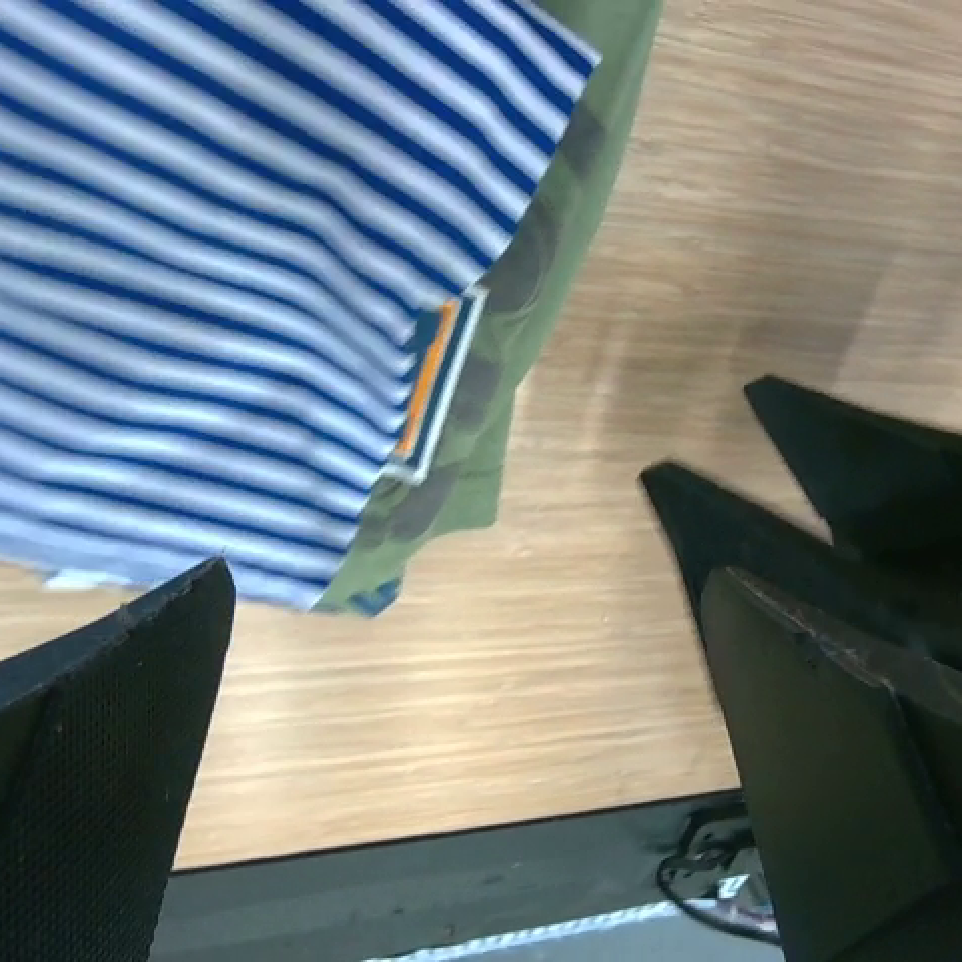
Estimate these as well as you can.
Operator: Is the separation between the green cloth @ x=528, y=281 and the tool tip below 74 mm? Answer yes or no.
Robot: no
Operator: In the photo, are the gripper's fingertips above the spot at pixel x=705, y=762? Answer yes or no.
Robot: yes
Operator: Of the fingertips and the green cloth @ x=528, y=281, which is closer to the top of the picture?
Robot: the green cloth @ x=528, y=281
